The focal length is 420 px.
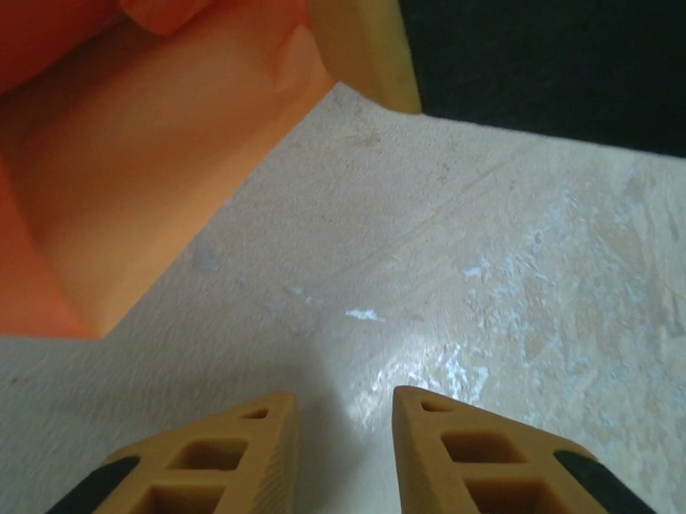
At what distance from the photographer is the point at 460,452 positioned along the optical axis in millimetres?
73

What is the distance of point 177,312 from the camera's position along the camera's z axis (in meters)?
0.098

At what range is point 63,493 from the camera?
3.36 inches

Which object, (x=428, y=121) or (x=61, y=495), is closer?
(x=61, y=495)

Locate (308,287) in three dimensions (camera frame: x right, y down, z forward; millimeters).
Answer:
(-8, 9, 111)

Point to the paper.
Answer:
[139, 161]

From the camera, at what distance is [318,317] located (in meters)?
0.111

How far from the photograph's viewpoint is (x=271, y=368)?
10.5cm

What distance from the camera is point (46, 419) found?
0.282 feet

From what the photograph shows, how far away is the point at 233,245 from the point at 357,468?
67 millimetres

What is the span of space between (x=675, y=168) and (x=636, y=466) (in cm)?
12.5

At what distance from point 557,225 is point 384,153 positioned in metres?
0.072

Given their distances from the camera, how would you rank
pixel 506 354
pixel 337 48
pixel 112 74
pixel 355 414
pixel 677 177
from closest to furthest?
1. pixel 337 48
2. pixel 112 74
3. pixel 355 414
4. pixel 506 354
5. pixel 677 177

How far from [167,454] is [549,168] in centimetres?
14.8

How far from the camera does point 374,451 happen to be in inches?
4.45

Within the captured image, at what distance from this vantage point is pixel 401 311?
12.0 centimetres

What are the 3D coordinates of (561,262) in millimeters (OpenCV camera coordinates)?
(79, 3, 147)

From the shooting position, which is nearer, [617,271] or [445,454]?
[445,454]
